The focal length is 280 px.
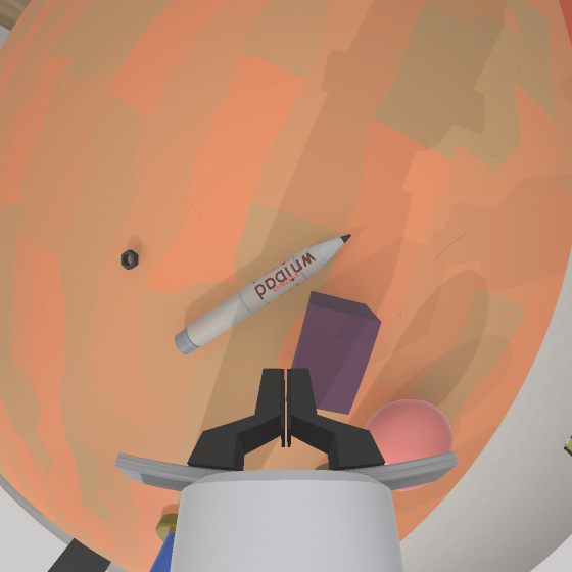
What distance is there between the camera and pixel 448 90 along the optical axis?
15.3 cm

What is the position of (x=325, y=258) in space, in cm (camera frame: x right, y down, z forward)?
(2.4, -1.6, 16.7)

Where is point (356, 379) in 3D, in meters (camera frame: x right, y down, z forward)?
(0.039, 0.051, 0.144)

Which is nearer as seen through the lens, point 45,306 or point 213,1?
point 213,1

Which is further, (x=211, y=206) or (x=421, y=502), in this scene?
(x=421, y=502)

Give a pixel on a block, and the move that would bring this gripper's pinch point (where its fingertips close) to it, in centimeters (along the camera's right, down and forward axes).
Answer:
(336,348), offset (2.6, -0.9, 2.3)

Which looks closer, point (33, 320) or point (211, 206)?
point (211, 206)

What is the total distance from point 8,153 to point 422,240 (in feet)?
1.48

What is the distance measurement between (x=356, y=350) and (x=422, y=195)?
114mm

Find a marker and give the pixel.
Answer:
[257,294]

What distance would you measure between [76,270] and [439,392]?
323mm

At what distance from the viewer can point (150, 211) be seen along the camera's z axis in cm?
18.7

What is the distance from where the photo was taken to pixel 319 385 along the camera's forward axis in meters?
0.15

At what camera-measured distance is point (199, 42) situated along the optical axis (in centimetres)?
16.3

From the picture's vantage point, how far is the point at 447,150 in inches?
6.34

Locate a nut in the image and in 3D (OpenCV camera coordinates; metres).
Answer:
(126, 261), at (-0.123, -0.018, 0.191)

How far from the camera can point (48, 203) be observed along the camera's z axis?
195mm

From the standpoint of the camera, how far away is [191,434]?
21.2 cm

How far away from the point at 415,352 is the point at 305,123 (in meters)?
0.18

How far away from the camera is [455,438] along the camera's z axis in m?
0.19

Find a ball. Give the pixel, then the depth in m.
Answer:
(410, 432), 0.139 m
